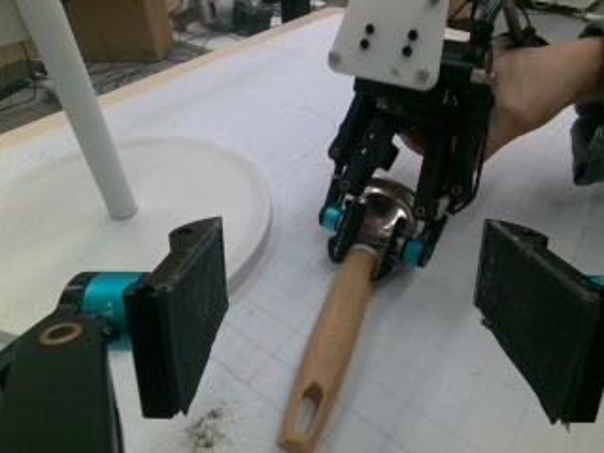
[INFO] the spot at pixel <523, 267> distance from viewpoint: 8 centimeters
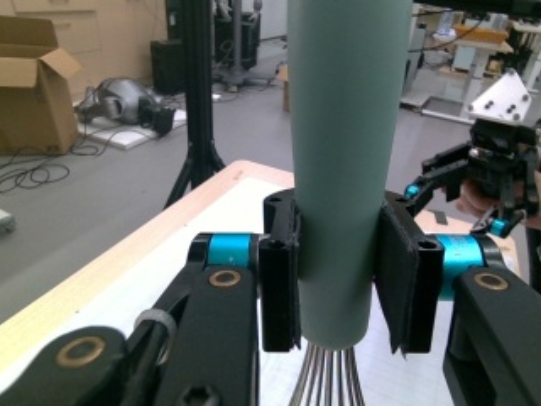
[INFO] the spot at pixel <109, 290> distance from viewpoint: 47 centimeters
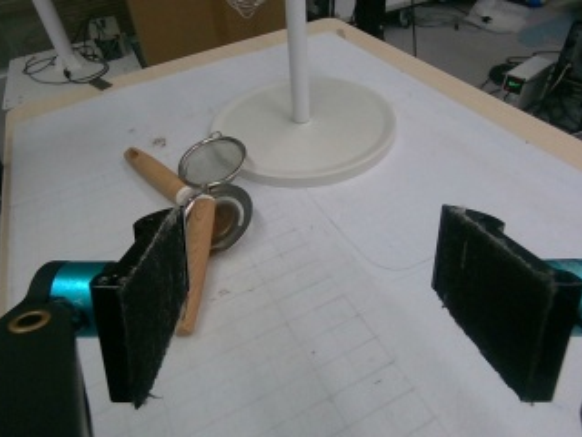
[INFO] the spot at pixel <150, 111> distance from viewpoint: 51 centimeters
